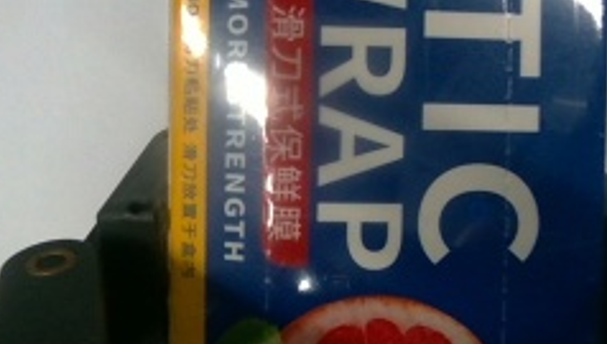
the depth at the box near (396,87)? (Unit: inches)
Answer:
About 2.3 in.
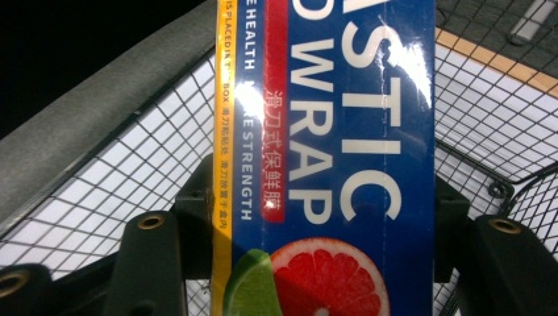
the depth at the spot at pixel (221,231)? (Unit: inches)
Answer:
About 2.4 in.
